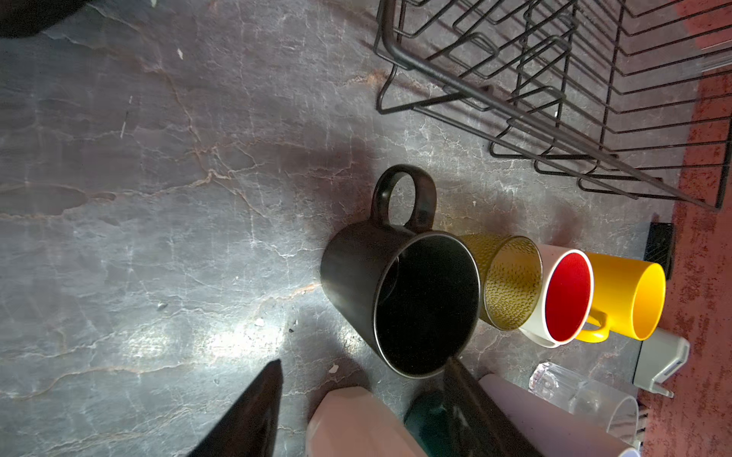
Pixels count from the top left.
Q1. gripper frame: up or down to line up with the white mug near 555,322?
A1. down

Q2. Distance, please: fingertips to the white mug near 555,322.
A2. 26.3 centimetres

